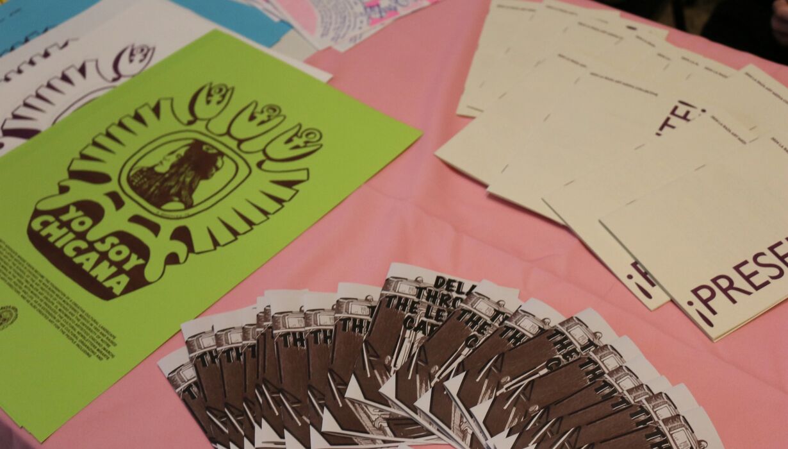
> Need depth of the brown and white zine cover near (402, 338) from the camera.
Roughly 72.4 centimetres.
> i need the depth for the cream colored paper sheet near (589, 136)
Roughly 84.2 centimetres.
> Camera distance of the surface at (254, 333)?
Roughly 74.2 centimetres.
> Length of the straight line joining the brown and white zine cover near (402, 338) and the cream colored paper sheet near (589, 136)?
Roughly 26.7 centimetres.
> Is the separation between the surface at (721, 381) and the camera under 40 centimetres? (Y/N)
N.
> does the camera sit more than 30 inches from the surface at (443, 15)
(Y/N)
Y.
